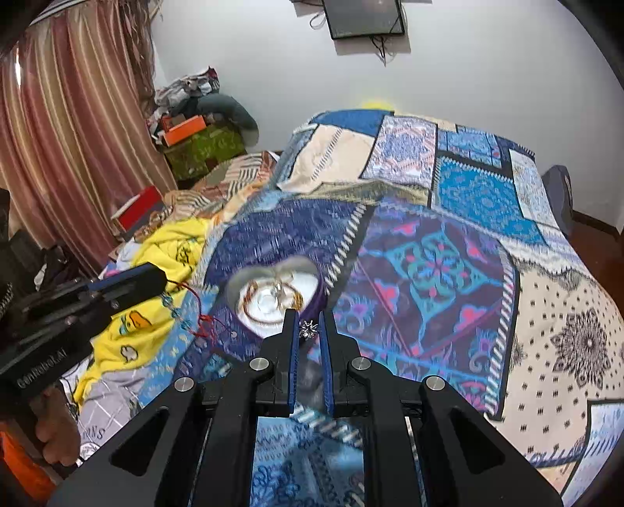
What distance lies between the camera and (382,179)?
0.50 metres

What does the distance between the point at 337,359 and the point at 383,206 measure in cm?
27.2

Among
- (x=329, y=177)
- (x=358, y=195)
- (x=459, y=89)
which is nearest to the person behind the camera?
(x=358, y=195)

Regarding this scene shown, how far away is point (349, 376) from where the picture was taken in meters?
0.08

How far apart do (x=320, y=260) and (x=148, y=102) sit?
2199mm

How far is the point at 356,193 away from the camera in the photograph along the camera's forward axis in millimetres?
364

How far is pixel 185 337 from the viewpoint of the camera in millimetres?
261

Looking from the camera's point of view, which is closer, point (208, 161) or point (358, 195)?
point (358, 195)

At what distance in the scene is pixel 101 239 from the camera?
1.24 m

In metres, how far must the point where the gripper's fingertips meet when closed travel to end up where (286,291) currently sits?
0.11

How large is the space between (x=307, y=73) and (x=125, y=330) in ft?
5.03

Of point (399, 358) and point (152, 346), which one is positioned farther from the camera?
point (152, 346)

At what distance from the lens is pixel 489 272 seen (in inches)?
8.20

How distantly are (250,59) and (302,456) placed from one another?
1.83 m

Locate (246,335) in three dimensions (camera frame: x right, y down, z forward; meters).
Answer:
(-0.060, 0.080, 0.236)

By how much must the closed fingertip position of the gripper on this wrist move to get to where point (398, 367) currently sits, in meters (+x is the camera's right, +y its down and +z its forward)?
(0.084, 0.062, 0.061)

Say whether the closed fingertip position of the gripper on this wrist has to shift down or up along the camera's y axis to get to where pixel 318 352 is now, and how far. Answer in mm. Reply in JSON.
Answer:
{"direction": "down", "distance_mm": 50}

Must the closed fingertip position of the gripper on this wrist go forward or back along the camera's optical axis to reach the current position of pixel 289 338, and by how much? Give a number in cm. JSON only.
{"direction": "back", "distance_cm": 3.6}

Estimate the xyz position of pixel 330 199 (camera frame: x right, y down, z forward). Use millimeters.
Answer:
(37, -85, 343)

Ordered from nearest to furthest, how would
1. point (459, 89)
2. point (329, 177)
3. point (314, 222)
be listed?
point (314, 222) < point (329, 177) < point (459, 89)

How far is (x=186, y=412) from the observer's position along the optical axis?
53 mm

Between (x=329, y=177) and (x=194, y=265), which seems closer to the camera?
(x=194, y=265)

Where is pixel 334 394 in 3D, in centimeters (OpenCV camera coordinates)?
(1.0, 4.4, 6.9)

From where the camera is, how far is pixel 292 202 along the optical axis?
1.180 ft

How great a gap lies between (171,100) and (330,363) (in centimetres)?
186.2

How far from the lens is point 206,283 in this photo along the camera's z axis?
0.34 metres

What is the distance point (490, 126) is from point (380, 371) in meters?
1.52
